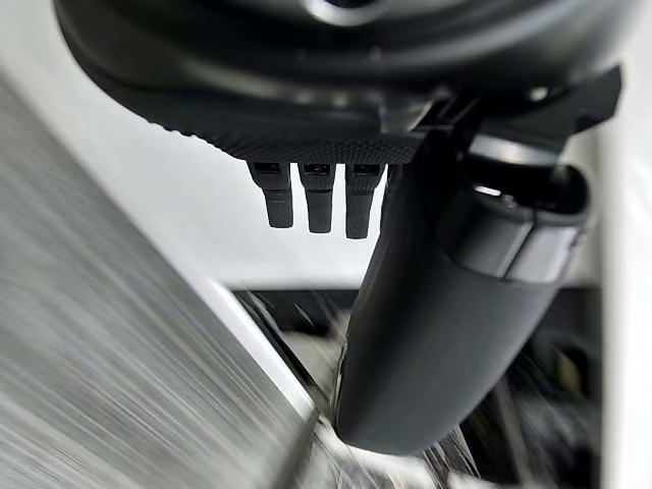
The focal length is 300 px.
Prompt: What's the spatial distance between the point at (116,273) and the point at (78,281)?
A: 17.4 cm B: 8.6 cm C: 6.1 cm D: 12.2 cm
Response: C

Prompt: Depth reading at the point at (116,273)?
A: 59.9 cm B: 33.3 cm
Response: A

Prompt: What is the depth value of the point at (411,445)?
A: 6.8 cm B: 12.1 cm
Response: A

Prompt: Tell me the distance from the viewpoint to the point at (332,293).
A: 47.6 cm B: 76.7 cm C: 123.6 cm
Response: A

